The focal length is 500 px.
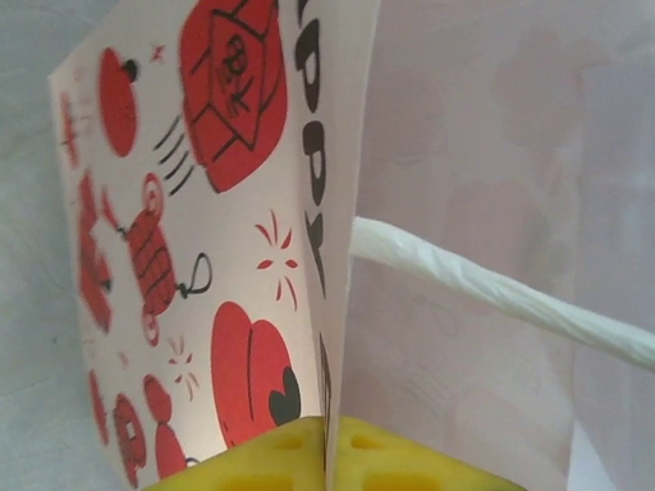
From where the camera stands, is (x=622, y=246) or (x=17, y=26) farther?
(x=17, y=26)

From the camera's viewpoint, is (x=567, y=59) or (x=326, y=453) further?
(x=567, y=59)

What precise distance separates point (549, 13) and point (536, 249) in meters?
0.09

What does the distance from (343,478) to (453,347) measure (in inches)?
4.96

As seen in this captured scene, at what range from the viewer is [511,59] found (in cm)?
18.6

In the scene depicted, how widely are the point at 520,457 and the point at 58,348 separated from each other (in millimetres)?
273

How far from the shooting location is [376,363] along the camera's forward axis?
0.19 m

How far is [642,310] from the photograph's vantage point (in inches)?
6.86

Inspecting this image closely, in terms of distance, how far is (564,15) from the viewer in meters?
0.18

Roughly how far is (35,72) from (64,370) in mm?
200

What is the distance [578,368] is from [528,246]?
0.05m

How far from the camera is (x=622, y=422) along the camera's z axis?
179 millimetres

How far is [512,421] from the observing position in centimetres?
18.5

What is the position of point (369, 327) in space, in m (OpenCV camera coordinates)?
(0.016, 0.031, 0.188)

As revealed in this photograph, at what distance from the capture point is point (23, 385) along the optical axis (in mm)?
301

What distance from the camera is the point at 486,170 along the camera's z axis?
19.2 centimetres

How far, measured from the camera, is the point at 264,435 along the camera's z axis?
8.0 cm

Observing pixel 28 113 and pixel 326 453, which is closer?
pixel 326 453

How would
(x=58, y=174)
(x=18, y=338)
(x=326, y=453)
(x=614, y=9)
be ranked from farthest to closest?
(x=58, y=174) → (x=18, y=338) → (x=614, y=9) → (x=326, y=453)

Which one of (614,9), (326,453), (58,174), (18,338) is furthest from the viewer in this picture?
(58,174)

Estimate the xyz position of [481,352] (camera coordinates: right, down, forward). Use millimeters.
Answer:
(57, 39, 185)

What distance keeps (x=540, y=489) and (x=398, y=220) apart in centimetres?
11.4

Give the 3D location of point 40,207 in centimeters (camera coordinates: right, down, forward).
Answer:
(-18.7, -2.5, 32.3)
